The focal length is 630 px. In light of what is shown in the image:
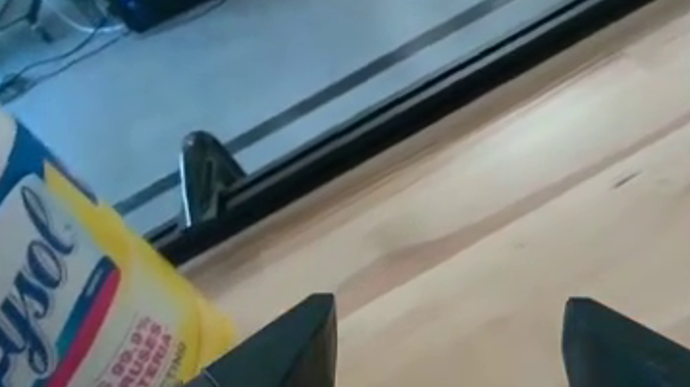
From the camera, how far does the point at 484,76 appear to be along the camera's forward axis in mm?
378

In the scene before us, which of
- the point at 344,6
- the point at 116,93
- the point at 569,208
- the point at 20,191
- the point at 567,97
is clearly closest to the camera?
the point at 20,191

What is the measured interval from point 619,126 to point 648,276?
3.76 inches

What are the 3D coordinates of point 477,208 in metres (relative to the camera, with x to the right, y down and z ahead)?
(0.070, 0.008, 0.326)

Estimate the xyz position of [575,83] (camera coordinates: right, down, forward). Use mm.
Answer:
(135, -64, 357)

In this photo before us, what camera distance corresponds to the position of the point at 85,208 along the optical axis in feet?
0.757

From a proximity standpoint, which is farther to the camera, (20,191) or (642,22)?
(642,22)

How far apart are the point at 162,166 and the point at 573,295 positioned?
1.924m

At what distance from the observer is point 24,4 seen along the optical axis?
3156mm

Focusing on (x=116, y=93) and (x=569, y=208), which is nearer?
(x=569, y=208)

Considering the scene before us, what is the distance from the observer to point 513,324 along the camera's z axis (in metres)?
0.275

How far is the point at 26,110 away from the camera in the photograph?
269.5 centimetres

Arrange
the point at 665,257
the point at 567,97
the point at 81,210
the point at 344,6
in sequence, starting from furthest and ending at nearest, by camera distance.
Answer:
the point at 344,6 → the point at 567,97 → the point at 665,257 → the point at 81,210

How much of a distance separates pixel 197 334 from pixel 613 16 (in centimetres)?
30.4

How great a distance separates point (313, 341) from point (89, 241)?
0.164 metres

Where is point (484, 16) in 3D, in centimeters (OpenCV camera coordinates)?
(43.1, -54.3, 190.9)

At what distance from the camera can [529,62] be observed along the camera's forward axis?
378 millimetres

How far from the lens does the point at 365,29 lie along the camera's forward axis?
2114 millimetres

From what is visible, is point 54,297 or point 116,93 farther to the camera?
point 116,93

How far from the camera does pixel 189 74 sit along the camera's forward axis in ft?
7.793

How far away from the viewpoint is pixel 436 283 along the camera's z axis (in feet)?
1.004

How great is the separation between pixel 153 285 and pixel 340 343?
96 millimetres

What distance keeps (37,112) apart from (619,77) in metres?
2.695
